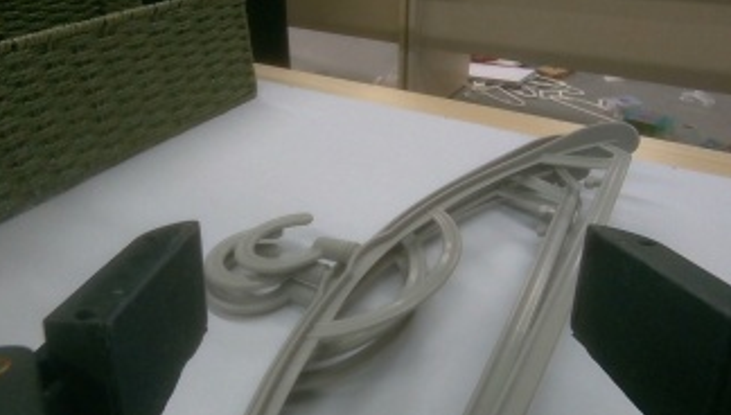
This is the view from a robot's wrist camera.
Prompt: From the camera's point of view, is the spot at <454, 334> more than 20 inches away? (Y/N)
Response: N

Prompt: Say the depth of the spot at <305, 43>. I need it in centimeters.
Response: 218.3 centimeters

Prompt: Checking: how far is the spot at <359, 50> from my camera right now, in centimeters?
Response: 216.3 centimeters

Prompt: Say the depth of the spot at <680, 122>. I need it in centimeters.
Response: 186.8 centimeters

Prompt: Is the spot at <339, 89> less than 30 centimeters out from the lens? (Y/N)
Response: N

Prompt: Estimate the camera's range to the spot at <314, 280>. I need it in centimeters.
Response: 27.8 centimeters

